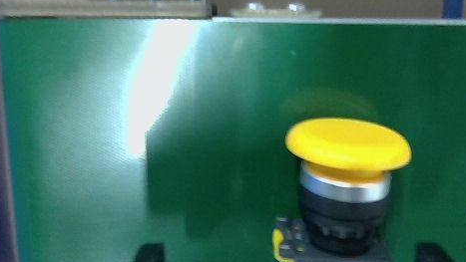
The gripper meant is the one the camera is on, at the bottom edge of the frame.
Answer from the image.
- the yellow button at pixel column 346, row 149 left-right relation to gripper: right
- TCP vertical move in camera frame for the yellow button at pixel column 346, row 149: up
